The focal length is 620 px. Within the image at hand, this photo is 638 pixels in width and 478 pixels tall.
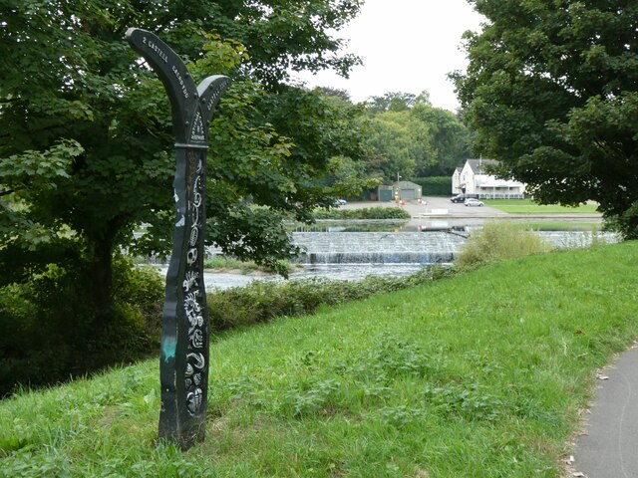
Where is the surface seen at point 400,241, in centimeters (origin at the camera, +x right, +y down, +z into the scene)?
(433, 13, 3322)

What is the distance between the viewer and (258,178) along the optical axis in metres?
11.3

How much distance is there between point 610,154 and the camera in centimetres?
1986

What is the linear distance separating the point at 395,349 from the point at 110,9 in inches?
331

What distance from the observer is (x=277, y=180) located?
11.4 m

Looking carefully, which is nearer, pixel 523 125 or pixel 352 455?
pixel 352 455

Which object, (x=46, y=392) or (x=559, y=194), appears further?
(x=559, y=194)

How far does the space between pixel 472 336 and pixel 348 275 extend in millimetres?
17313

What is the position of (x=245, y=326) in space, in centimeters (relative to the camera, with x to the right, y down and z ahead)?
(-151, 180, 1284)

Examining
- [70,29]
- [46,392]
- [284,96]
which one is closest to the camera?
[46,392]

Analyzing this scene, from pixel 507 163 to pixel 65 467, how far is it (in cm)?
1884

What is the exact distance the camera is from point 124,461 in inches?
150

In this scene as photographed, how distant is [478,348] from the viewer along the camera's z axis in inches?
255

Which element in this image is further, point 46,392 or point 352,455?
point 46,392

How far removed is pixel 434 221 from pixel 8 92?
143 ft

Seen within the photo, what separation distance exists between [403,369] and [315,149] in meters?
8.11

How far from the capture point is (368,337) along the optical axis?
7242 mm

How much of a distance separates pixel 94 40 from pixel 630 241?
14291 millimetres

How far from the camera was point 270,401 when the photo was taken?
16.0 feet

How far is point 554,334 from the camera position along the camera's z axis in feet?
23.0

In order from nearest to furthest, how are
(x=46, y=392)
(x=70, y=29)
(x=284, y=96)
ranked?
(x=46, y=392) < (x=70, y=29) < (x=284, y=96)

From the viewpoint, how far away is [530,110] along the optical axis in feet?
65.1

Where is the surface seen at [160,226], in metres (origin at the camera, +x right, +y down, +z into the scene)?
(-2.53, -0.20, 9.98)
